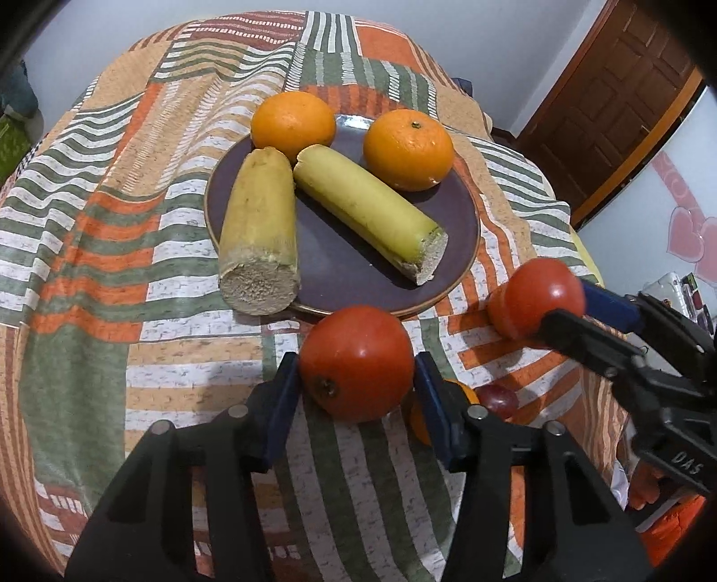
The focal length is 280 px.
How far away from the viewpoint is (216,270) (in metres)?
0.143

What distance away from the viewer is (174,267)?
0.447 ft

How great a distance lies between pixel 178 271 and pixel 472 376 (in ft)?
0.593

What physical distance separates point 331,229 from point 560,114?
215.3cm

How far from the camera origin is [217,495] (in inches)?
1.69

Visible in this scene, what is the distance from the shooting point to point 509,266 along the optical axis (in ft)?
0.632

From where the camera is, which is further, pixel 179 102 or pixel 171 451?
pixel 179 102

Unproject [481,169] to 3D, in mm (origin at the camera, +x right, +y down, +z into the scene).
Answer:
(127, -126, 251)

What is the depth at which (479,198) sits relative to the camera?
0.734 ft

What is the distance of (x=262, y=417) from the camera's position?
75mm

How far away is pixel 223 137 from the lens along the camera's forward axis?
0.178 meters

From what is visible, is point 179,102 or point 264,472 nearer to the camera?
point 264,472

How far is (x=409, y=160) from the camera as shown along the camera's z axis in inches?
6.66

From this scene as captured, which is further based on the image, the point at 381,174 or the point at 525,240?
the point at 525,240

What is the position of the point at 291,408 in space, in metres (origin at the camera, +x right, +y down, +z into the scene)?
(-0.026, 0.045, 0.095)

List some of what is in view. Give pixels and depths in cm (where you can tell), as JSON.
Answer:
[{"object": "oranges", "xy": [408, 150], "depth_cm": 16.6}, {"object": "woven cloth", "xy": [112, 251]}, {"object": "plate", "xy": [341, 264], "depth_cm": 16.3}]

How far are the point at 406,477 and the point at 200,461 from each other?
94 mm

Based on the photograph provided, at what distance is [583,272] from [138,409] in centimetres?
40.3
